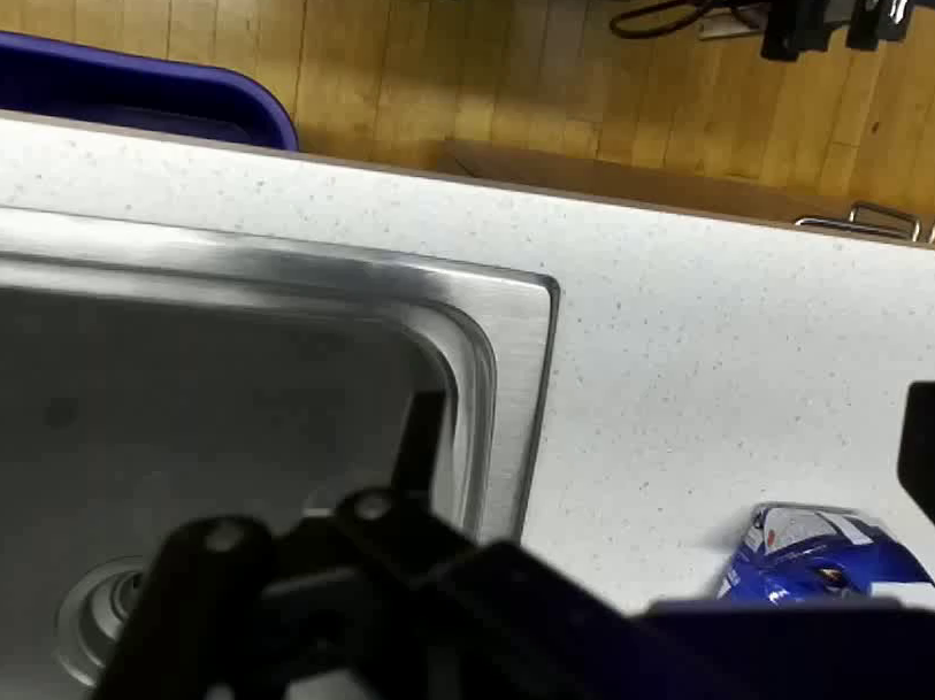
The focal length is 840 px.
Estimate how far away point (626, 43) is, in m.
1.33
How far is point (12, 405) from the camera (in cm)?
54.3
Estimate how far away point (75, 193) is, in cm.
39.8
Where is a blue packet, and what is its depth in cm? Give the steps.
Location: (814, 553)
Endpoints: (735, 552), (910, 552)
Size in the image = 910 - 735 = 175 px
True size: about 10.2 cm
Depth = focal length * true size / size in the image = 840 * 10.2 / 175 = 49.0 cm
